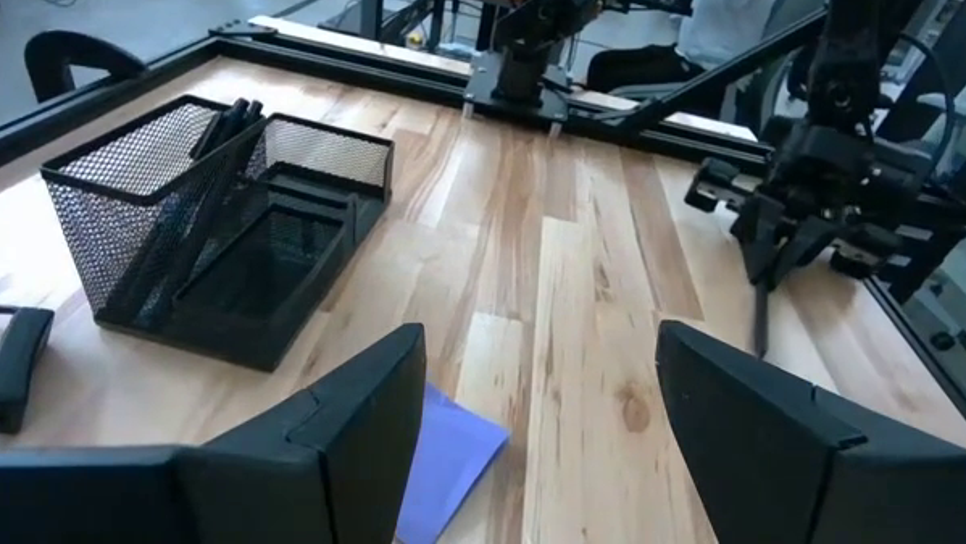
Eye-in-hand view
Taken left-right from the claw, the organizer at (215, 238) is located seven inches left.
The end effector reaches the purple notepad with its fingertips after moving one inch left, five inches down and five inches forward.
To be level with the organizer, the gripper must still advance eight inches.
